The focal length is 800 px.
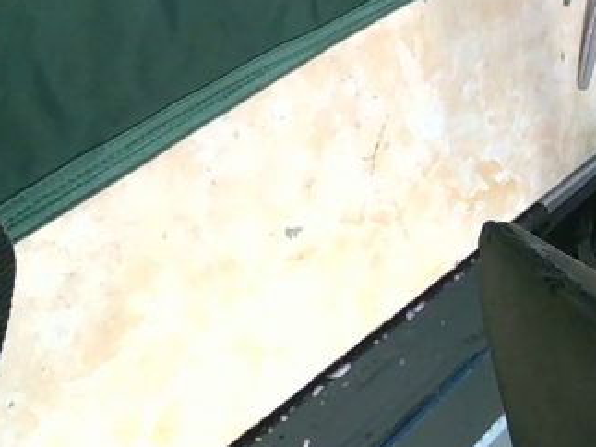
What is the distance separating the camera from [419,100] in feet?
1.385

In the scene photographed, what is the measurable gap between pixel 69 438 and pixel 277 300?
4.44 inches

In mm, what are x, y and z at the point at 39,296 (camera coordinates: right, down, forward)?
(-92, 25, 280)

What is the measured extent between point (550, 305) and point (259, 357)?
0.261 metres

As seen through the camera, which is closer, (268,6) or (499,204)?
(268,6)

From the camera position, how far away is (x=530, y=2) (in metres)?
0.487

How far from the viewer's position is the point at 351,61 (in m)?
0.376

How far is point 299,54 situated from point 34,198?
0.137 meters

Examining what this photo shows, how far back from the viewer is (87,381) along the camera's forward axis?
0.992 ft

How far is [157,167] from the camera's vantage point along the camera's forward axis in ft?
1.005

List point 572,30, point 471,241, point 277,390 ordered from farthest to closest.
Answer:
point 572,30 > point 471,241 > point 277,390

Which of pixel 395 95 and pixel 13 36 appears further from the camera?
pixel 395 95

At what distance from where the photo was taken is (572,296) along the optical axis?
0.111 m

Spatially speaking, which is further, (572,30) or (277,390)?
(572,30)

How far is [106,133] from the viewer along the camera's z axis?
0.932ft

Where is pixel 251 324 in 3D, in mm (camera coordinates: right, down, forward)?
(-21, 44, 362)

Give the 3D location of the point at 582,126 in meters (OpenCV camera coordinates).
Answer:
(0.198, -0.069, 0.567)

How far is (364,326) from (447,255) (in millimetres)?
77

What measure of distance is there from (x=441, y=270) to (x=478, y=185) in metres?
0.057

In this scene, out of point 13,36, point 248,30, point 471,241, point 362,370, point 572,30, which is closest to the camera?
point 13,36

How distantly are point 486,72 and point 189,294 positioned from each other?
234mm

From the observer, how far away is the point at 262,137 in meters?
0.344

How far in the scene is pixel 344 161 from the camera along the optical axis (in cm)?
38.7
